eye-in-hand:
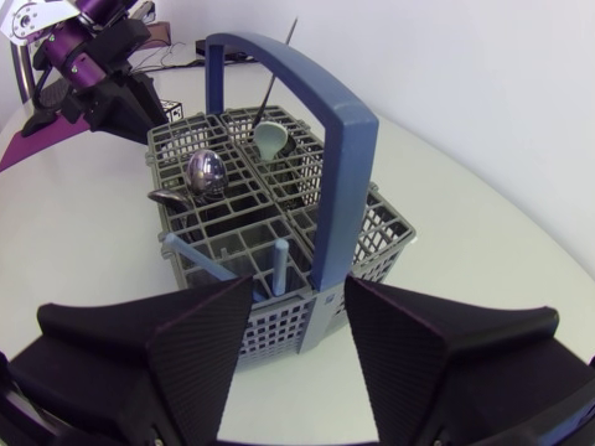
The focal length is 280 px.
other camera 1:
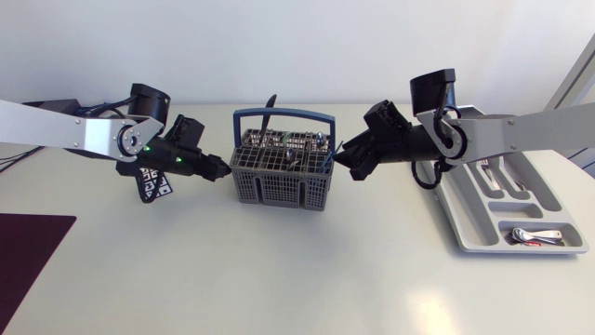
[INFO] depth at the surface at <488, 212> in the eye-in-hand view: 15.4 inches
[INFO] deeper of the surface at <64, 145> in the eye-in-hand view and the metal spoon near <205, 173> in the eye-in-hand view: the surface at <64, 145> in the eye-in-hand view
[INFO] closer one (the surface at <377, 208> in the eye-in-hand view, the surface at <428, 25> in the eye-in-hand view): the surface at <377, 208> in the eye-in-hand view
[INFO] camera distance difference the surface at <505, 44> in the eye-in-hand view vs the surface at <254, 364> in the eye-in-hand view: 4.0 inches
